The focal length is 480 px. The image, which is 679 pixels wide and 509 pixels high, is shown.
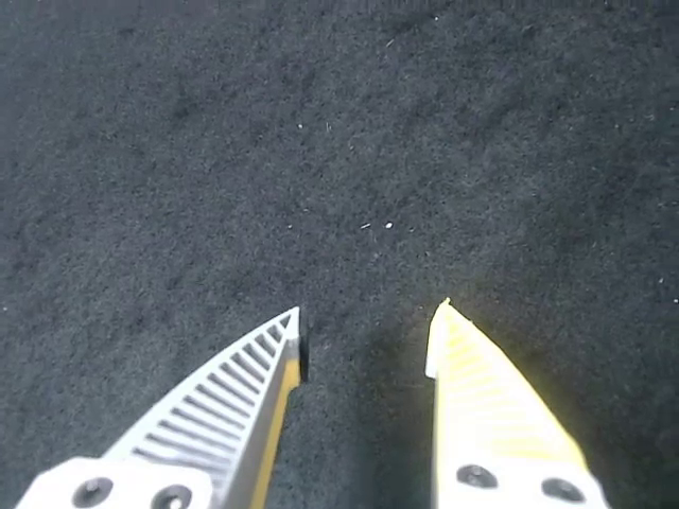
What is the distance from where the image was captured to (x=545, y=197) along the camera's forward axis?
0.500ft

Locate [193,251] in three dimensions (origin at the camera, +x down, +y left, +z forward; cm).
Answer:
(-0.1, 5.2, 17.0)

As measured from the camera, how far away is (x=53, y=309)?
179mm

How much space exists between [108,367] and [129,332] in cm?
1.4

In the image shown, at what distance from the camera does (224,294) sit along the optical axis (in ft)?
0.539

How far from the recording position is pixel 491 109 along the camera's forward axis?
16.3cm

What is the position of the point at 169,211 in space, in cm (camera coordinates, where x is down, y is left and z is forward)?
(-1.6, 6.2, 17.6)

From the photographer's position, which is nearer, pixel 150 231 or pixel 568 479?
pixel 568 479

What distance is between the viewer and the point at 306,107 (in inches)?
6.86

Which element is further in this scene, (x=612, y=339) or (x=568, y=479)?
(x=612, y=339)

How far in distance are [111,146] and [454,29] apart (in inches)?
5.35

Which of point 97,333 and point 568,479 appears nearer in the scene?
point 568,479

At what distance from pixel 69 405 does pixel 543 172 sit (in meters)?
0.180

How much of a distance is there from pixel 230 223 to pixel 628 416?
13.6 cm

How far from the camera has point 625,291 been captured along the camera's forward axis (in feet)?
0.464

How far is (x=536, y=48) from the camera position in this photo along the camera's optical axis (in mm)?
166

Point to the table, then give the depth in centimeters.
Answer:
(319, 127), 17.2 centimeters

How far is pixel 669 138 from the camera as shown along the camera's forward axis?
15.1 centimetres
